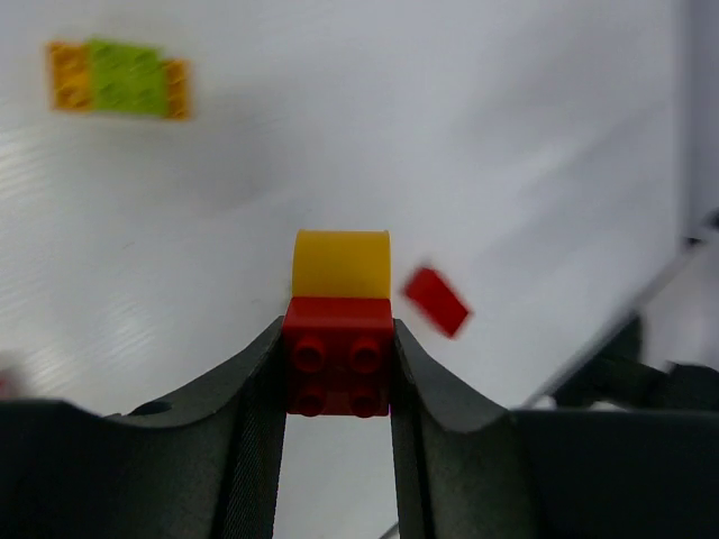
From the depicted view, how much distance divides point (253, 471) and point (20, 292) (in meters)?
0.215

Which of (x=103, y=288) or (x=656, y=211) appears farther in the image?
(x=656, y=211)

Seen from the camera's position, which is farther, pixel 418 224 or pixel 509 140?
pixel 509 140

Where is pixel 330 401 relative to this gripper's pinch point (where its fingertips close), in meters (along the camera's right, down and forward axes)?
(-0.002, 0.021, -0.019)

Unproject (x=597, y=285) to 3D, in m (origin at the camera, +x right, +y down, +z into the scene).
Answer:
(0.302, 0.017, 0.552)

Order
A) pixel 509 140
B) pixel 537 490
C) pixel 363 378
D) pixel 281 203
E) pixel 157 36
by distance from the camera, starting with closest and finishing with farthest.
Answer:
pixel 537 490 < pixel 363 378 < pixel 157 36 < pixel 281 203 < pixel 509 140

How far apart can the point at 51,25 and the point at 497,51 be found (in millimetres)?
328

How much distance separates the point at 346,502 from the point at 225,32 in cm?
38.1

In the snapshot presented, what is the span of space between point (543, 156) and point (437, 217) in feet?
0.496

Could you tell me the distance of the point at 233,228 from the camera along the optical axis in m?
0.288

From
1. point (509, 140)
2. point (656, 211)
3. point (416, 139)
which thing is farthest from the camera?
point (656, 211)

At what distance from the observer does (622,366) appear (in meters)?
0.539

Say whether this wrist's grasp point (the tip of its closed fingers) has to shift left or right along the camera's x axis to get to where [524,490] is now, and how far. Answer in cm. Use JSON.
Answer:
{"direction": "right", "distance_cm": 1.9}

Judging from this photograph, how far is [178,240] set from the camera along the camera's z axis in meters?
0.270

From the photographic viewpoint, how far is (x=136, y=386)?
0.899ft

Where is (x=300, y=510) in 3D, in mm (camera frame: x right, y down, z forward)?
(-48, 199, 365)

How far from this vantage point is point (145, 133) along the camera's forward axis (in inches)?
9.80

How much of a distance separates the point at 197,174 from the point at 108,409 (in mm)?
154

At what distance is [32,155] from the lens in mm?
223

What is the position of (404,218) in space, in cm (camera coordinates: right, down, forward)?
(3.9, -4.4, 36.3)

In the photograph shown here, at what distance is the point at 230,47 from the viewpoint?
0.867 feet

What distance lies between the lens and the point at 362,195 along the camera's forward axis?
33.6cm

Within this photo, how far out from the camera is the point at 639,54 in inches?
19.77

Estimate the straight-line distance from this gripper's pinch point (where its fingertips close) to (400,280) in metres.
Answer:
0.228

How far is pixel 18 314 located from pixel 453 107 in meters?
0.336

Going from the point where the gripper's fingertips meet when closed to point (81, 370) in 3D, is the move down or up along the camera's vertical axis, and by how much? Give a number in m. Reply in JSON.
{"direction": "down", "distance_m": 0.040}

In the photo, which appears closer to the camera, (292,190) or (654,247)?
(292,190)
